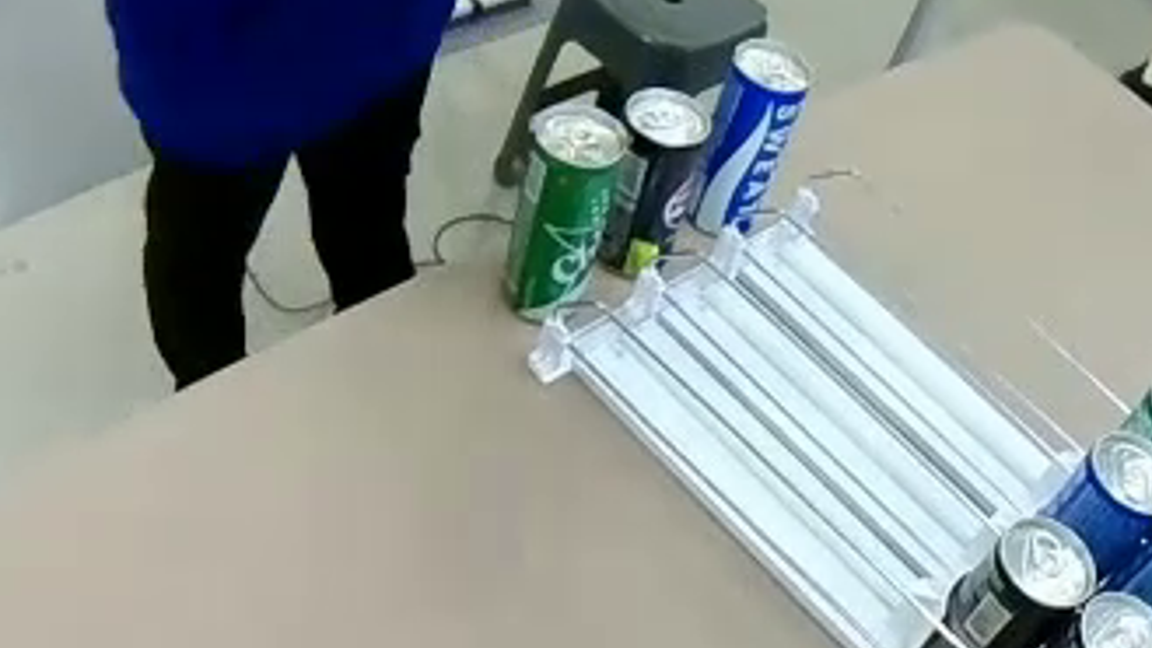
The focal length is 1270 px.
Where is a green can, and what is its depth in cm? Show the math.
Pixel: (576, 138)
Edges: (520, 203), (603, 220)
Span in pixels = sqrt((603 - 520)^2 + (220 - 203)^2) = 85 px
True span ≈ 4.7 cm
Depth = focal length * true span / span in pixels = 1270 * 4.7 / 85 = 70.2 cm
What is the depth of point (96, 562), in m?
0.583
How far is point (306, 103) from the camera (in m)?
1.007
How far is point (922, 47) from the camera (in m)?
1.613
